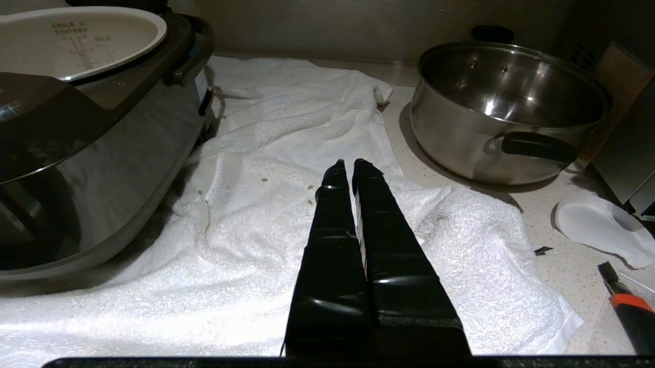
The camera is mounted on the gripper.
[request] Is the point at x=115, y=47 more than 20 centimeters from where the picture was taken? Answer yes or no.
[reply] Yes
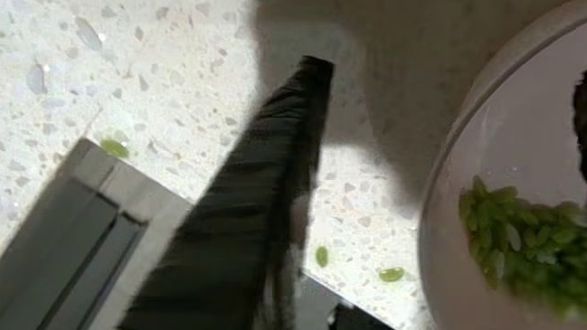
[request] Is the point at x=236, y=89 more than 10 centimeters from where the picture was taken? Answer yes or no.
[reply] Yes
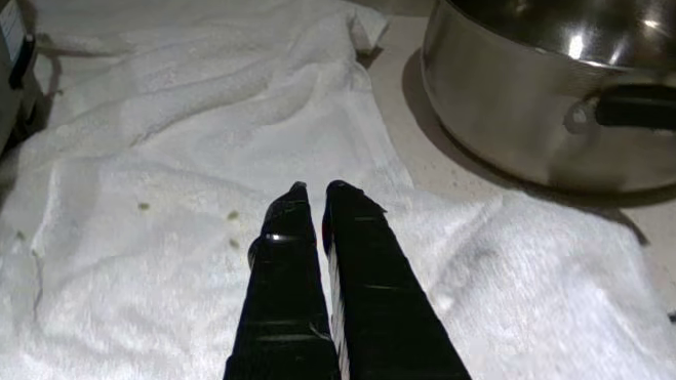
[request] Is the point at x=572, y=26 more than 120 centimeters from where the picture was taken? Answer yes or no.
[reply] No
